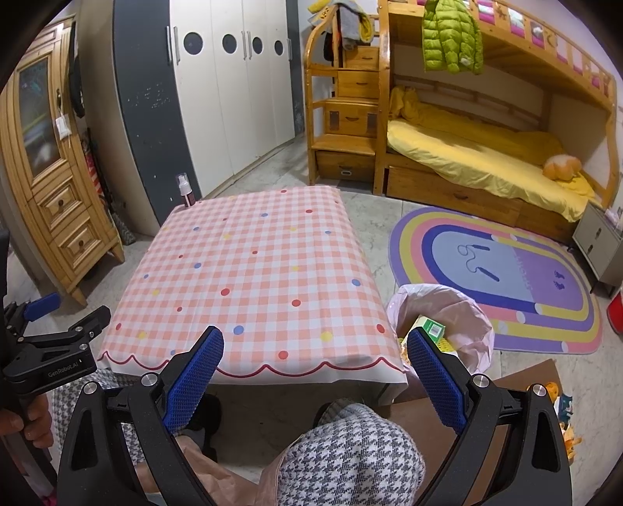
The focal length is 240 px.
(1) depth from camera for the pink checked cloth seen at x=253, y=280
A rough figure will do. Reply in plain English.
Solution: Estimated at 372 millimeters.
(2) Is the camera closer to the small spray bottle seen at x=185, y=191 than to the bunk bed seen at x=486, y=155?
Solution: yep
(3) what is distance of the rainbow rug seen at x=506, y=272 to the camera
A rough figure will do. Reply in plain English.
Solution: The rainbow rug seen at x=506, y=272 sits about 907 millimeters away.
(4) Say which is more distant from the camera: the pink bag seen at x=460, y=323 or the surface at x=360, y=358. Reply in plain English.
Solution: I think the pink bag seen at x=460, y=323.
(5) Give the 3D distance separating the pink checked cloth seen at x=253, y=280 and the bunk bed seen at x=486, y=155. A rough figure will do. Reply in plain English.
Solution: Somewhere around 1718 millimeters.
